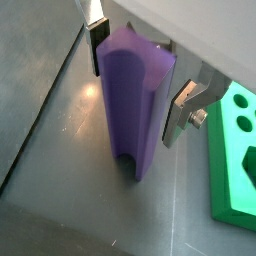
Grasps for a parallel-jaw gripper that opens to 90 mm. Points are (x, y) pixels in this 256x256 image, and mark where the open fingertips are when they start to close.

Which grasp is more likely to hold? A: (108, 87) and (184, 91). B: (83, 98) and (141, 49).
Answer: B

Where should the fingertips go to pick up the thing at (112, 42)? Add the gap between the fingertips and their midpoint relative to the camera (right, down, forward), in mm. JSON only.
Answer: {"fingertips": [[92, 74], [176, 101]], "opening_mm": 87, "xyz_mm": [7, -30, 155]}

